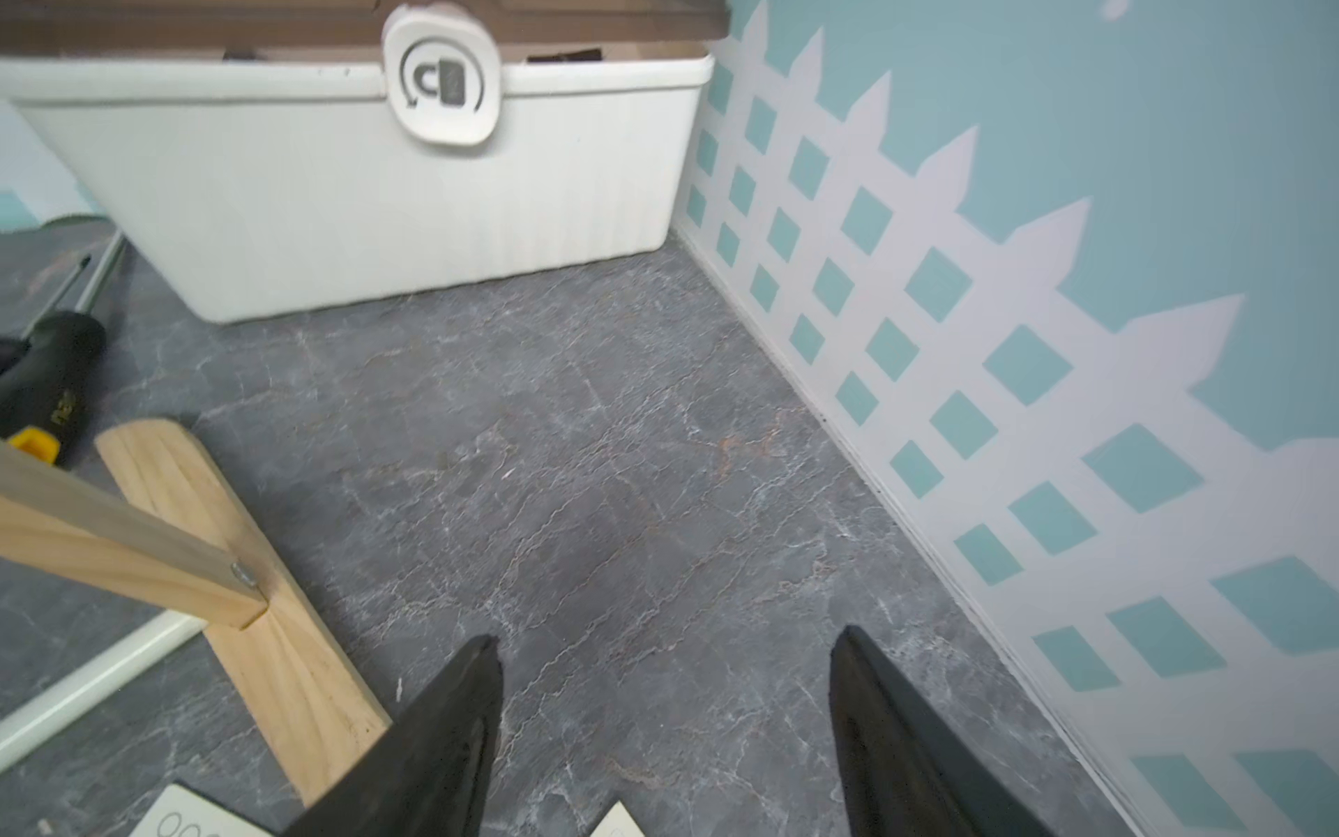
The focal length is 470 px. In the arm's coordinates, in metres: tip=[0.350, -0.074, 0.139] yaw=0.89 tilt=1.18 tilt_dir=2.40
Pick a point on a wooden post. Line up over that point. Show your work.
Wooden post: pixel (104, 553)
Going straight down, the gripper lands at: (615, 757)
Gap right in the picture ≈ -0.154 m
Gap up in the picture ≈ 0.032 m
Picture right, in the arm's axes = (cos(yaw), sin(yaw)) = (cos(0.89), sin(0.89)) = (0.629, 0.777)
Picture up, in the arm's axes = (-sin(yaw), cos(yaw)) = (-0.777, 0.629)
Move = gap right × picture right + gap up × picture up = -0.154 × (0.629, 0.777) + 0.032 × (-0.777, 0.629) = (-0.122, -0.100) m
Target = tip + move = (0.350, -0.074) + (-0.122, -0.100) = (0.228, -0.174) m
Length of the move = √((-0.122)² + (-0.100)²) = 0.158 m
Lined up to begin with (within 0.02 m)? 0.158 ≥ 0.02, so no
